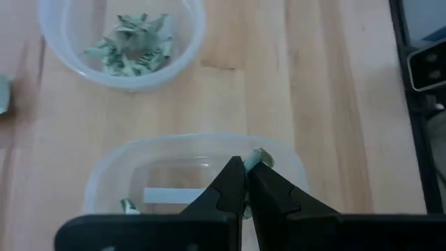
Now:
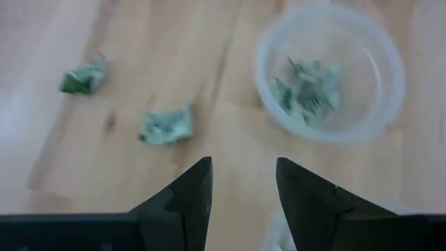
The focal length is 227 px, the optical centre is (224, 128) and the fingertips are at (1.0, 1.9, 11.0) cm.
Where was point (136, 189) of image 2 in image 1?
out of view
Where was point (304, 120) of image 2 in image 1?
[134, 75]
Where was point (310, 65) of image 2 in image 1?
[136, 18]
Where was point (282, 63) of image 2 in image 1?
[113, 22]
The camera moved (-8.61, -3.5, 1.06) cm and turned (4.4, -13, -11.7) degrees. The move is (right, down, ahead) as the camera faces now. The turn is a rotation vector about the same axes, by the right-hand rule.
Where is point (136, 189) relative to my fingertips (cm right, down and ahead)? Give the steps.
Match in image 1: out of view, so can't triangulate
Depth by eye: about 19.6 cm
Right of the camera = (x - centre x) * depth / focal length = (136 - 224) * 19.6 / 227 = -7.6 cm
Down from the camera = (y - centre y) * depth / focal length = (189 - 128) * 19.6 / 227 = 5.3 cm
From the fingertips = (right, down, depth) - fingertips = (-7.6, 5.3, 19.6) - (1.0, 1.9, 11.0) = (-8.6, 3.4, 8.6) cm
Would closing now pinch that exact spot? no
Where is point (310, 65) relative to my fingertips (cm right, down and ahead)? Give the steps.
Match in image 1: (136, 18)
Lens distortion: small
With the camera's turn undone = (136, 18) rotated by (-4.4, 13, 11.7) degrees = (213, 34)
Parallax in x = 213 - 310 = -97 px
Pixels from centre = 213 - 224 = -11 px
Depth = (focal length * move right - pixels from centre * move ahead) / parallax = (227 * (-8.61) - (-11) * 1.06) / (-97) = (-1954.47 - (-11.66)) / (-97) = -1942.81 / (-97) = 20.0 cm
Right of the camera = (x - centre x) * depth / focal length = (310 - 224) * 20.0 / 227 = 7.6 cm
Down from the camera = (y - centre y) * depth / focal length = (65 - 128) * 20.0 / 227 = -5.6 cm
From the fingertips = (right, down, depth) - fingertips = (7.6, -5.6, 20.0) - (1.0, 1.9, 11.0) = (6.6, -7.5, 9.0) cm
Would closing now pinch that exact spot? no
